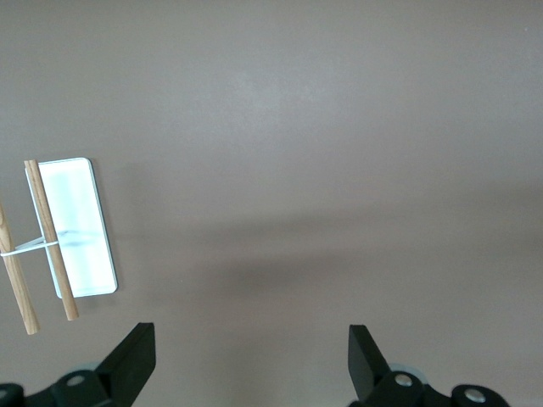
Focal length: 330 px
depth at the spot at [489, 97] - 0.533 m
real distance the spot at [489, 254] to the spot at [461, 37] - 0.371 m
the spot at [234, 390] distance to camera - 0.630 m
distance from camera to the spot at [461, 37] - 0.515 m
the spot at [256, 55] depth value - 0.517 m
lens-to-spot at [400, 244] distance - 0.579 m
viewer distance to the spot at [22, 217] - 0.560 m
